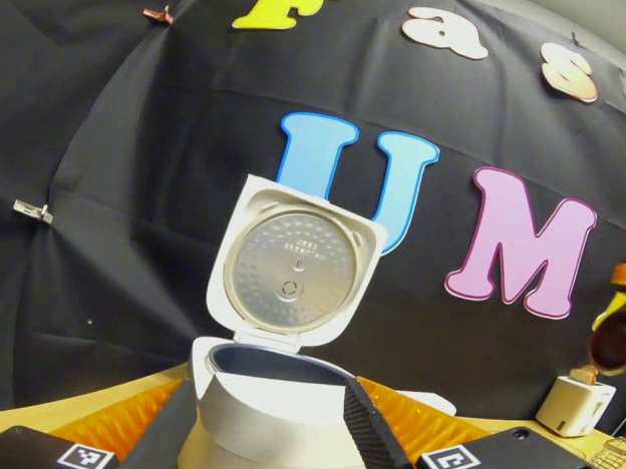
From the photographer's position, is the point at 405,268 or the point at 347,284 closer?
the point at 347,284

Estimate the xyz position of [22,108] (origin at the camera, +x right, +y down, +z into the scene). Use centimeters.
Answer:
(-57.1, -30.0, 39.6)

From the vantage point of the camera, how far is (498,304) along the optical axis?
23.29 inches

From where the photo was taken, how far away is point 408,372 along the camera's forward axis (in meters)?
0.63

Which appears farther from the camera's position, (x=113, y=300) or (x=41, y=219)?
(x=113, y=300)

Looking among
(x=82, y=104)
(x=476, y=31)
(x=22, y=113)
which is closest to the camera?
(x=22, y=113)

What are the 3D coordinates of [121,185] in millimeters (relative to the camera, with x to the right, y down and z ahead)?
(-460, -138, 671)

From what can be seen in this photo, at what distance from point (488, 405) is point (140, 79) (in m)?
1.32

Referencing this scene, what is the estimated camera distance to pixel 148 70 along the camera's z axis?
2.301 ft

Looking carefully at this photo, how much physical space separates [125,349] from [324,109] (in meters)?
0.80

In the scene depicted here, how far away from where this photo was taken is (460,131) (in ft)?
2.06

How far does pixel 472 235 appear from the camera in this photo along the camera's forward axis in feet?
1.98

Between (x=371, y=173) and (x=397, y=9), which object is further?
(x=397, y=9)

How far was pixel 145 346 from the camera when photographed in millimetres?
665

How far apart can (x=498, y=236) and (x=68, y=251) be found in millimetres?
929

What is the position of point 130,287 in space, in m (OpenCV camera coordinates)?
(-0.424, 0.141, 0.655)

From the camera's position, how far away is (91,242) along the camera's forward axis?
0.61 meters

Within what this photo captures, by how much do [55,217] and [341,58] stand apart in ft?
2.63

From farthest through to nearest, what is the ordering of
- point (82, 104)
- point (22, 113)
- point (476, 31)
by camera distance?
point (476, 31) → point (82, 104) → point (22, 113)

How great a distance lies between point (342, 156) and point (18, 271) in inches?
29.15

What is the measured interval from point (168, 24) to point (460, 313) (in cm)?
120.8

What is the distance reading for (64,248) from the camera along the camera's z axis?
55.5 centimetres

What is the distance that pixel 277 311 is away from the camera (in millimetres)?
477
